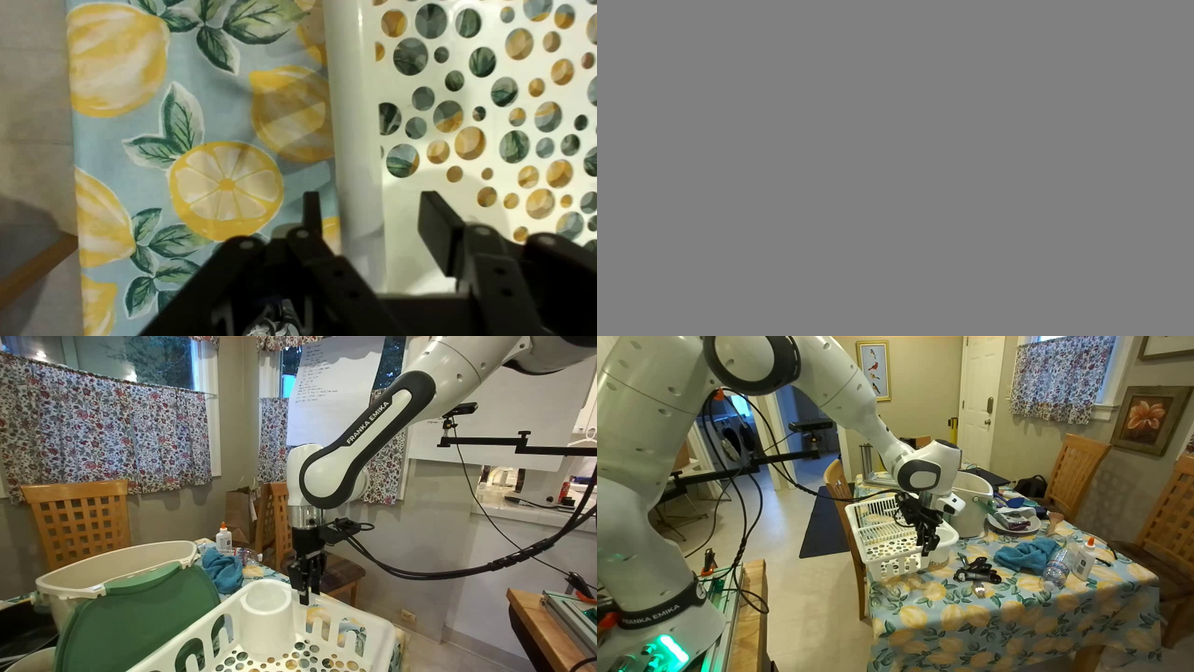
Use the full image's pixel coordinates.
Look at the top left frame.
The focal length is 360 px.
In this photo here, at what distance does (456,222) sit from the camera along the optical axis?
0.436ft

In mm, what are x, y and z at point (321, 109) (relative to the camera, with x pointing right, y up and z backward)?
(17, 42, -259)

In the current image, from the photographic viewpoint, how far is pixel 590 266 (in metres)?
0.102

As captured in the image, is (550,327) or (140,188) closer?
(550,327)

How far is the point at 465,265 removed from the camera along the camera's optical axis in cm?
11.3

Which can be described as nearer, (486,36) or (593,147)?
(486,36)

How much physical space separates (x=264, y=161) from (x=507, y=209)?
18.6 cm

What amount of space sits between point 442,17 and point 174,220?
0.767 feet

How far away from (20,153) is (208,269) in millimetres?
1106

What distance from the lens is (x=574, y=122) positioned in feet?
0.883

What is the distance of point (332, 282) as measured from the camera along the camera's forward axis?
0.092 meters

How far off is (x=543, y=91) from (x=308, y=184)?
0.184 m

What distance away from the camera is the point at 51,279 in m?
1.028

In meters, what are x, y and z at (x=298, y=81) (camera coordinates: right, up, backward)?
(0.000, 0.060, -0.255)

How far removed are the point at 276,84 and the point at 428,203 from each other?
0.470ft

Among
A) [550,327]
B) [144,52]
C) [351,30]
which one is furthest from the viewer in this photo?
[144,52]

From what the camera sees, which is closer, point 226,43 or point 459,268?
point 459,268

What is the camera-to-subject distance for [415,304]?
93mm

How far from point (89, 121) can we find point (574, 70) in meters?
0.346

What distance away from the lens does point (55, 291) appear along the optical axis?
103.5 cm

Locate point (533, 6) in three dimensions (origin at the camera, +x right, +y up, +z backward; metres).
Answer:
(0.163, 0.113, -0.251)

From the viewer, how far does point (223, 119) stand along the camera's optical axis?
0.843 ft

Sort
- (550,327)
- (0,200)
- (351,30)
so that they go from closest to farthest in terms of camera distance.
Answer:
(550,327) → (351,30) → (0,200)
